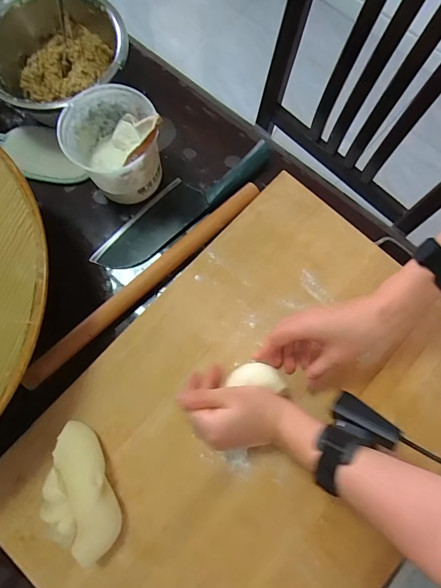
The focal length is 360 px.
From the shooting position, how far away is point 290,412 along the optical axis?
36.6 centimetres

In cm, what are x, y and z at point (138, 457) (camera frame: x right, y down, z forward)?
(-9.5, 19.0, 41.9)

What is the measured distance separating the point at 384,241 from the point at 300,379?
227 mm

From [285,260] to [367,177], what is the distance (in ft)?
1.413

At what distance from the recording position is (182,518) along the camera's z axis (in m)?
0.402

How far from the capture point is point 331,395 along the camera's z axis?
431 millimetres

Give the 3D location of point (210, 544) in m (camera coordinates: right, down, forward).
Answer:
(-0.011, 0.277, 0.396)

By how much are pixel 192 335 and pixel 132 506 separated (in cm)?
20.3

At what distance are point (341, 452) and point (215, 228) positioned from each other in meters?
0.308

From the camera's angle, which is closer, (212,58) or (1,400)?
(1,400)

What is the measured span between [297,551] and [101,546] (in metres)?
0.215

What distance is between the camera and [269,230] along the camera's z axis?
0.489 meters

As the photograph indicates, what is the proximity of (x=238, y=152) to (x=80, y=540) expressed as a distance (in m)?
0.522

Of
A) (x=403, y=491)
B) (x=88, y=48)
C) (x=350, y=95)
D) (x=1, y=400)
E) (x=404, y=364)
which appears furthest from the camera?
(x=350, y=95)

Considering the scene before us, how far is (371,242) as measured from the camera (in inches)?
19.29

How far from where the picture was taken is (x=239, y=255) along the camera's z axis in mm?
479

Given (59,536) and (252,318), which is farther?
(252,318)

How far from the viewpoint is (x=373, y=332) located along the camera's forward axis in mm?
350

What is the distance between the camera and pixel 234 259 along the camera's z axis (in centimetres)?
47.7

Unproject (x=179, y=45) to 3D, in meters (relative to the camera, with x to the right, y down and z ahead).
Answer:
(-0.183, -1.115, 1.644)

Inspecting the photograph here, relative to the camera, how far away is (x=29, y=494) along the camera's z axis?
1.358 ft

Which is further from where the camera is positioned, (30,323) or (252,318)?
(252,318)

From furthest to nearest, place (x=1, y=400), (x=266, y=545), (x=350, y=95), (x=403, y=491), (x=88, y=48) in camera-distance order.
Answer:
(x=350, y=95) → (x=88, y=48) → (x=266, y=545) → (x=1, y=400) → (x=403, y=491)
